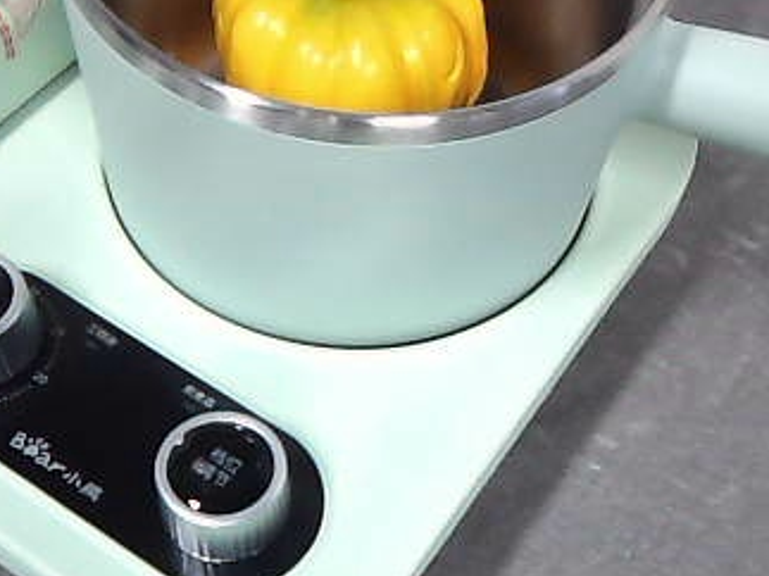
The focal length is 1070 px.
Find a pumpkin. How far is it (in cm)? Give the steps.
Location: (348, 10)
Edge pixels: (213, 5), (482, 5)
Size in pixels = 482 - 213 = 269 px
Actual size ≈ 7.8 cm
Depth = focal length × actual size / size in pixels = 1070 × 7.8 / 269 = 31.0 cm
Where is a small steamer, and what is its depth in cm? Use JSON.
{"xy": [365, 210], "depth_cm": 25.4}
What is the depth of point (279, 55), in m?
0.300
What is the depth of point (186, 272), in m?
0.300
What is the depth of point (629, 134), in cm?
34.7
